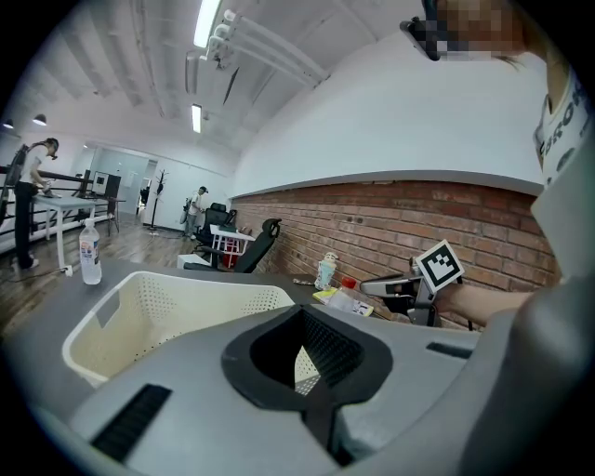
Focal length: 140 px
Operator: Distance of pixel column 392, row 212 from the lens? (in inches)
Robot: 25.1 inches.
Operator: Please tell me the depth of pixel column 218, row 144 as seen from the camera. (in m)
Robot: 3.732 metres.
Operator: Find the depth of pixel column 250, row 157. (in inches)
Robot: 109.4 inches.
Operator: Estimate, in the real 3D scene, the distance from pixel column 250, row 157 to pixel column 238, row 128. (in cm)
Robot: 112.7 centimetres.
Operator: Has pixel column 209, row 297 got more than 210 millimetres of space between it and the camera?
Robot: Yep.
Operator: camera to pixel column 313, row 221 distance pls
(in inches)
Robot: 43.0 inches.
